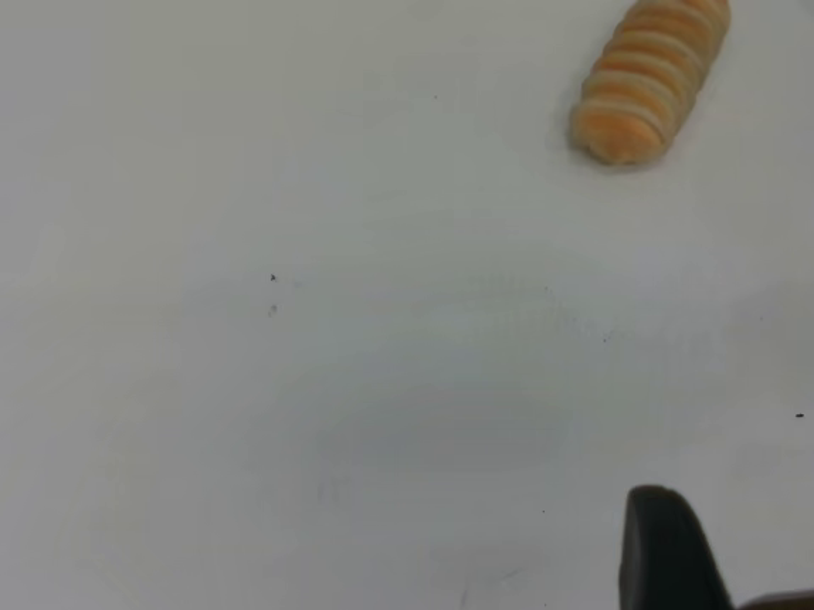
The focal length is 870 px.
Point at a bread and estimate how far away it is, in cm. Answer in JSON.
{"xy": [648, 80], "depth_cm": 51.2}
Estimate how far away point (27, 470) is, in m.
0.450
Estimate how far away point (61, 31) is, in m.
0.595
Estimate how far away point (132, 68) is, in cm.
57.8
